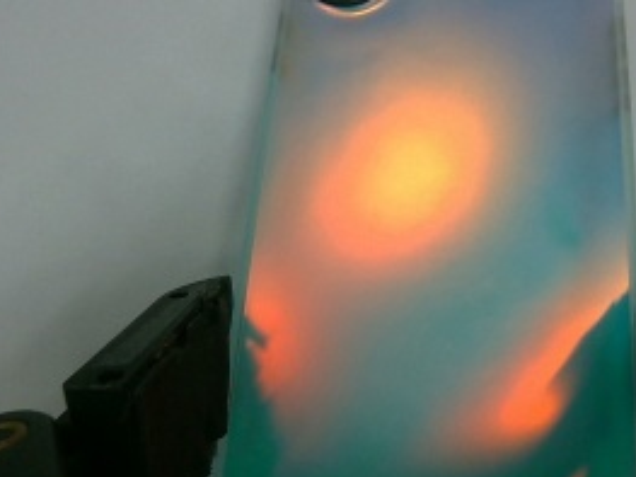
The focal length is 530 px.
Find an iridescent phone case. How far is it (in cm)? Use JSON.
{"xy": [434, 456], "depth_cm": 8.0}
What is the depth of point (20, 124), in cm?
11.7
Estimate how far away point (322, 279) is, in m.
0.09
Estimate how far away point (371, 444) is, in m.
0.08
